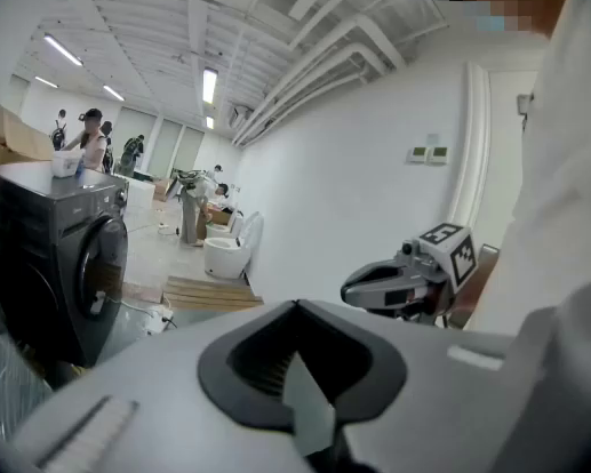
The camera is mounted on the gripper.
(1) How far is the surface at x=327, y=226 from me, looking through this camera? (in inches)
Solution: about 52.5 in
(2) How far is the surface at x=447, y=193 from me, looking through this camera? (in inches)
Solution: about 25.5 in
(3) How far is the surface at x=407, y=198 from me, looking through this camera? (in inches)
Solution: about 32.6 in
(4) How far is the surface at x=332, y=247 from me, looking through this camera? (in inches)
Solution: about 49.5 in
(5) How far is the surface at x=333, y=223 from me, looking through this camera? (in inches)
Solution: about 50.8 in
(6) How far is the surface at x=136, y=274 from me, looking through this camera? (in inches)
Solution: about 58.5 in
